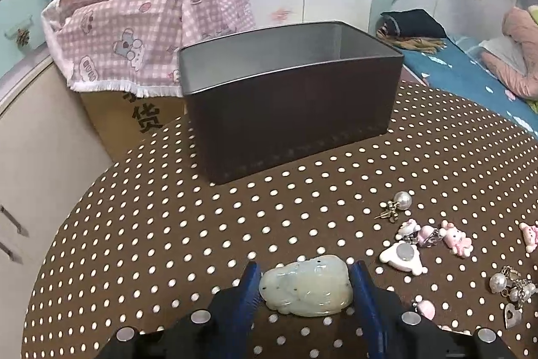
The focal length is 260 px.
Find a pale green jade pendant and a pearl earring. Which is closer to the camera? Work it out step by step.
Pale green jade pendant: at (307, 292), depth: about 11.6 cm
Pearl earring: at (396, 204), depth: about 15.1 cm
Comparison: 11.6 < 15.1
Closer to the camera: pale green jade pendant
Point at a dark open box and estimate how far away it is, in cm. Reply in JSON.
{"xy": [290, 105], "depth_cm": 14.3}
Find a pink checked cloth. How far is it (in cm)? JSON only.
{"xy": [146, 24], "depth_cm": 43.0}
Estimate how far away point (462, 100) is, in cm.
24.9
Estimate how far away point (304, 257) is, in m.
0.14
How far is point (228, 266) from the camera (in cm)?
13.2
